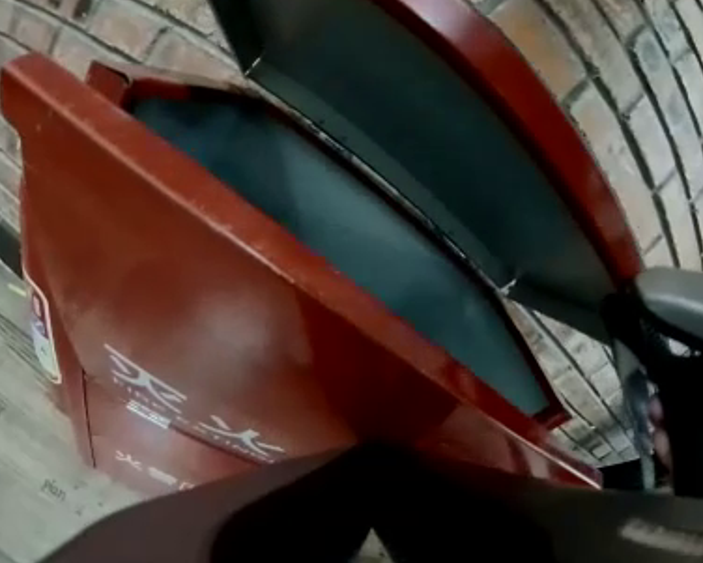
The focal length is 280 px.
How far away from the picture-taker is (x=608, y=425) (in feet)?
1.627

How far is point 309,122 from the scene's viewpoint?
23.5 cm

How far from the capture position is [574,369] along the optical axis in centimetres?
40.8

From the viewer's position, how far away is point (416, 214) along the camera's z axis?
0.276 meters

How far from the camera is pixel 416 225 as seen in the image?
28.1 centimetres

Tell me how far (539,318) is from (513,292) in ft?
0.374

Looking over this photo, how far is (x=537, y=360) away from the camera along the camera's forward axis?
0.204 meters

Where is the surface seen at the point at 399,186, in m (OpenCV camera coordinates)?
(0.045, -0.091, 0.261)

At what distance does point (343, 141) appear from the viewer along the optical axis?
9.50 inches

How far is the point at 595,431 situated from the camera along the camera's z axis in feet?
1.665

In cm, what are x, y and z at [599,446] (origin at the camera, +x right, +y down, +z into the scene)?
(69.7, 44.4, 54.8)

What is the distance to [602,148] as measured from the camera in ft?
0.794

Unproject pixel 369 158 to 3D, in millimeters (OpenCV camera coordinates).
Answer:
(16, -113, 249)
